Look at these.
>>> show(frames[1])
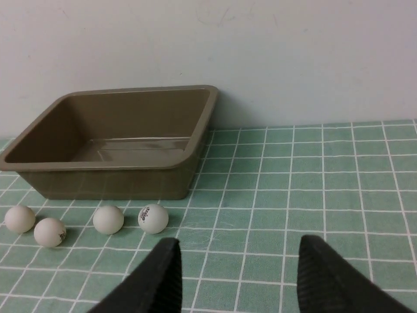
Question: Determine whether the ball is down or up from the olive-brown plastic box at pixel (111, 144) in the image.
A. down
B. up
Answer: A. down

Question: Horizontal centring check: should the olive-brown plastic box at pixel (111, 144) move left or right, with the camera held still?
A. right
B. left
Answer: A. right

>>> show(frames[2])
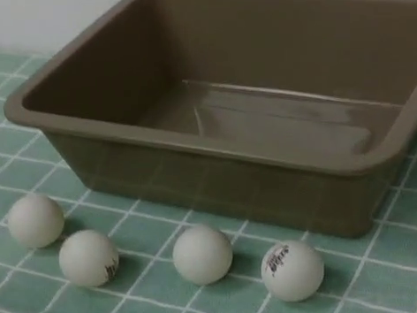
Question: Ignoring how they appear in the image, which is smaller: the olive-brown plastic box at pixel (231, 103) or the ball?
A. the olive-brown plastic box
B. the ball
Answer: B. the ball

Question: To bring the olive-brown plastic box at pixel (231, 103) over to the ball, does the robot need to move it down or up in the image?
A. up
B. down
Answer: B. down

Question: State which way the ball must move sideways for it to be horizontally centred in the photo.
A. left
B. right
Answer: A. left

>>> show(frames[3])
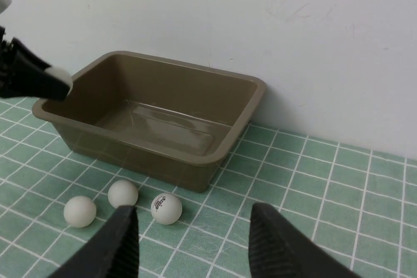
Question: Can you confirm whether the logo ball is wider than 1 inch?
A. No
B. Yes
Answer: B. Yes

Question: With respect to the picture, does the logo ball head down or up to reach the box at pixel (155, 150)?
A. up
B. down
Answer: A. up

